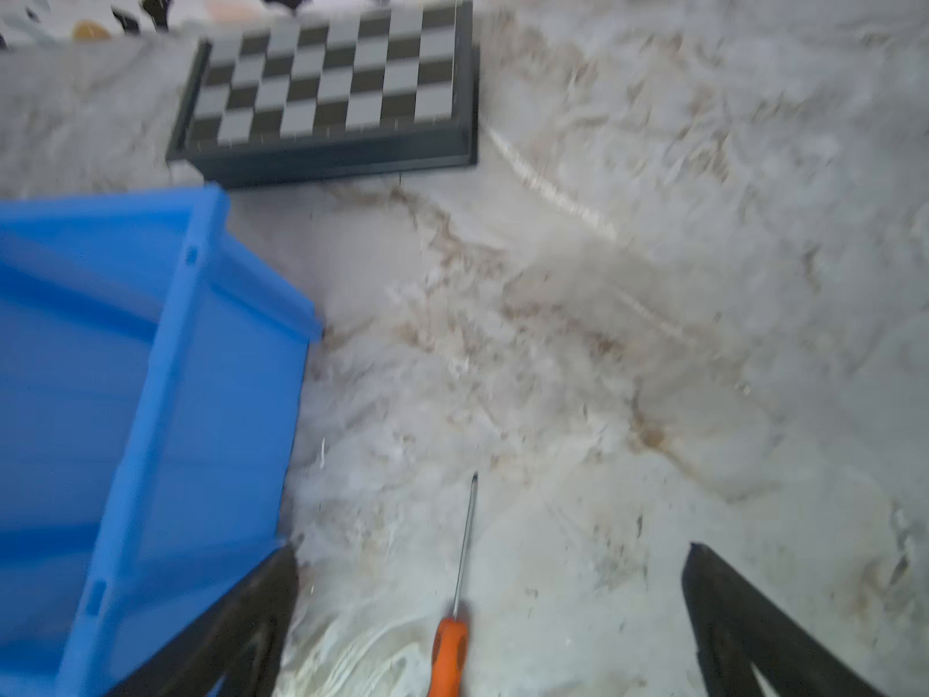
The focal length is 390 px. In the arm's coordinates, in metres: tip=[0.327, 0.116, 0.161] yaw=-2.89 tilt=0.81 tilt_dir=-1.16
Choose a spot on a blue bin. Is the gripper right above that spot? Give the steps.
Blue bin: pixel (126, 337)
Going straight down, the gripper lands at: (529, 518)
Offset right in the image ≈ -0.293 m
Offset up in the image ≈ 0.116 m
Image right, in the arm's axes = (cos(yaw), sin(yaw)) = (cos(-2.89), sin(-2.89)) = (-0.969, -0.249)
Image up, in the arm's axes = (-sin(yaw), cos(yaw)) = (0.249, -0.969)
Move = offset right · image right + offset up · image up = -0.293 · (-0.969, -0.249) + 0.116 · (0.249, -0.969) = (0.313, -0.039) m
New position = tip + move = (0.327, 0.116) + (0.313, -0.039) = (0.640, 0.077) m
Distance to move = √(0.313² + (-0.039)²) = 0.315 m
Lined up (within 0.02 m)? 0.315 ≥ 0.02, so no
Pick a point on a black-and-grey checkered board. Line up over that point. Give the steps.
Black-and-grey checkered board: pixel (293, 81)
Going straight down, the gripper lands at: (529, 518)
Offset right in the image ≈ -0.178 m
Offset up in the image ≈ 0.309 m
Image right, in the arm's axes = (cos(yaw), sin(yaw)) = (cos(-2.89), sin(-2.89)) = (-0.969, -0.249)
Image up, in the arm's axes = (-sin(yaw), cos(yaw)) = (0.249, -0.969)
Move = offset right · image right + offset up · image up = -0.178 · (-0.969, -0.249) + 0.309 · (0.249, -0.969) = (0.249, -0.255) m
New position = tip + move = (0.327, 0.116) + (0.249, -0.255) = (0.576, -0.139) m
Distance to move = √(0.249² + (-0.255)²) = 0.356 m
Lined up before moving (within 0.02 m)? 0.356 ≥ 0.02, so no
